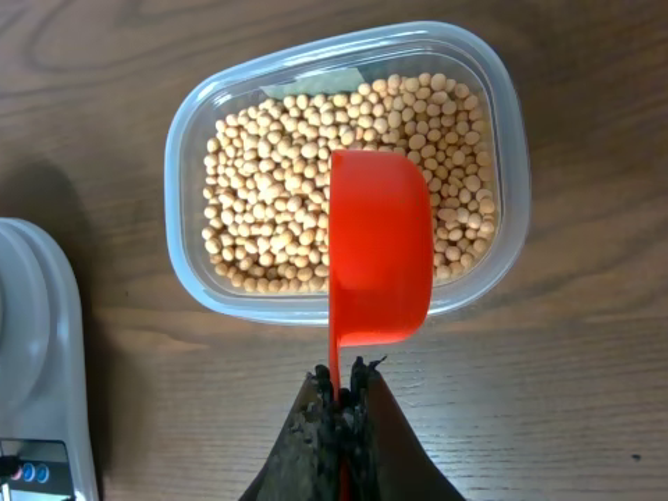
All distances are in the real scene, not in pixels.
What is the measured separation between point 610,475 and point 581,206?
0.128 metres

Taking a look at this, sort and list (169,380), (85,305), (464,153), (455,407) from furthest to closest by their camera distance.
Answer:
(85,305)
(169,380)
(455,407)
(464,153)

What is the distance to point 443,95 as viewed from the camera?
197mm

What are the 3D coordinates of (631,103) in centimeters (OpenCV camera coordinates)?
(14.4, -7.1, 21.7)

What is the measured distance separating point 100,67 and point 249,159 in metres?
0.199

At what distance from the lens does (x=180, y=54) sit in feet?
1.014

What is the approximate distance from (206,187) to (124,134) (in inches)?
5.56

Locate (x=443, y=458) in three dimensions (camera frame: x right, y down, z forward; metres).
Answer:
(0.058, 0.110, 0.238)

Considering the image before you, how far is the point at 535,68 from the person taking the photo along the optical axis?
232 millimetres

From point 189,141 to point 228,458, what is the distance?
19.5 cm

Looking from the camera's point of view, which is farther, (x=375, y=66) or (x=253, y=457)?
(x=253, y=457)

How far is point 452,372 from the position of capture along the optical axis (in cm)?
23.9

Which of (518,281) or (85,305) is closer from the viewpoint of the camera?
(518,281)

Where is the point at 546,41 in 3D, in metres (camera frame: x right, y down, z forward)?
(0.109, -0.108, 0.231)

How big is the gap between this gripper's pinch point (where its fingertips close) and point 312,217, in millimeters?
123

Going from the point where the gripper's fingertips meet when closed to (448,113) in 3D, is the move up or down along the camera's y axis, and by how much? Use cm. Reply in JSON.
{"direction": "up", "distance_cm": 9.4}

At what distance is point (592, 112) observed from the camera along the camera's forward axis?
22.2 cm

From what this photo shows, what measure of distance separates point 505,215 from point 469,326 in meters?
0.084

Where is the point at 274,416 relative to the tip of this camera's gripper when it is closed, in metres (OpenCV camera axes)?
(-0.035, 0.066, 0.178)

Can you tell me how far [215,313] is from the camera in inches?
11.42

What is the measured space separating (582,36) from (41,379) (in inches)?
15.42

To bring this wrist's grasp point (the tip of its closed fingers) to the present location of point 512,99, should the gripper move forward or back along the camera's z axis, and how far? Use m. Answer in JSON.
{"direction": "forward", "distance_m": 0.075}

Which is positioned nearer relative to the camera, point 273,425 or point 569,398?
point 569,398

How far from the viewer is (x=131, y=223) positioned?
0.317 metres

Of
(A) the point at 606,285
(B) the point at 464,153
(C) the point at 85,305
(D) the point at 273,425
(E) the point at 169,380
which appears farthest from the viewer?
(C) the point at 85,305

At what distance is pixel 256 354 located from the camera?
10.97 inches

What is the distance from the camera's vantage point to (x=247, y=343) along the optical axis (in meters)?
0.282
